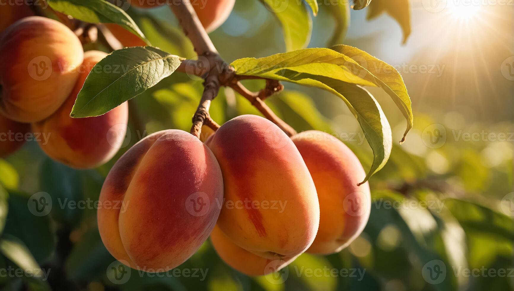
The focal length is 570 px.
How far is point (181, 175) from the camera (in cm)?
26.4
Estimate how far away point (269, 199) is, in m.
0.274
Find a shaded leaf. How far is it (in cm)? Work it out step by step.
Position in the image: (122, 78)
Edge pixels: (70, 115), (168, 53)
Size in the image = √((168 - 70)² + (115 - 53)²) = 116 px
Actual size ≈ 5.4 cm
Distance from the camera = focal length · actual size / size in the image = 570 · 5.4 / 116 = 26.5 cm
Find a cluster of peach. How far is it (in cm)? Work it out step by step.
Position in the image: (233, 197)
Edge pixels: (98, 212), (369, 189)
Size in the image = √((369 - 98)² + (212 - 189)²) = 272 px
Actual size ≈ 13.3 cm
Distance from the camera = focal length · actual size / size in the image = 570 · 13.3 / 272 = 27.9 cm
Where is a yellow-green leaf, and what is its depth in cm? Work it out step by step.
Position in the image: (383, 80)
Edge pixels: (345, 44), (413, 122)
Size in the image = √((413 - 345)² + (122 - 44)²) = 103 px
Actual size ≈ 5.3 cm
Distance from the camera = focal length · actual size / size in the image = 570 · 5.3 / 103 = 29.3 cm
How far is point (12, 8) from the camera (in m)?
0.382
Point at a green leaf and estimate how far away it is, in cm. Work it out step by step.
Position in the image: (334, 82)
Edge pixels: (240, 59), (391, 136)
Size in the image = √((391 - 240)² + (136 - 59)²) = 169 px
Actual size ≈ 9.0 cm
Distance from the camera = focal length · actual size / size in the image = 570 · 9.0 / 169 = 30.4 cm
